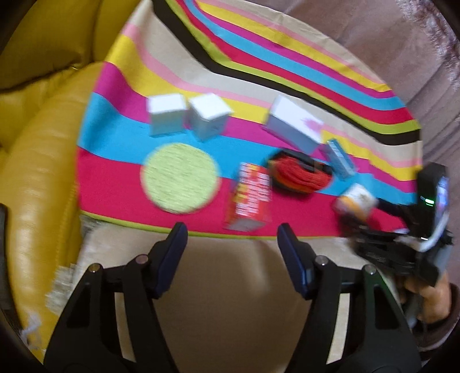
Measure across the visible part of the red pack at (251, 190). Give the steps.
True size ≈ 6.6 cm
Edge pixels: (245, 231), (255, 164)
Size in the image = √((255 − 245)² + (231 − 164)²) = 68 px
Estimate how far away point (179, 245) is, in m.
0.099
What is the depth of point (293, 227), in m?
0.198
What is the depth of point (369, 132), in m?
0.430
